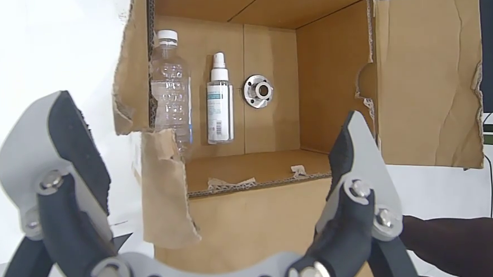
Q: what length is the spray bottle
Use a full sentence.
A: The longest visible dimension of the spray bottle is 141 mm.
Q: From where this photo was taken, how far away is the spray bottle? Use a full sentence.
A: The camera sees the spray bottle at a depth of 402 mm.
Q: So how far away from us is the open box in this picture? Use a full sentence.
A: Looking through the camera, the open box is about 265 mm away.
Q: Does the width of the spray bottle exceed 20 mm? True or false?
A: True.
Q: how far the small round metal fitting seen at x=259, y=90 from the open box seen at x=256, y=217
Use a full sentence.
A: The segment joining the small round metal fitting and the open box has a length of 239 mm.
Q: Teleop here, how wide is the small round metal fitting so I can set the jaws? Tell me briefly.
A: The small round metal fitting is roughly 53 mm across.
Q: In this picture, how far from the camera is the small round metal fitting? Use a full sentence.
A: The small round metal fitting appears at a camera distance of 459 mm.
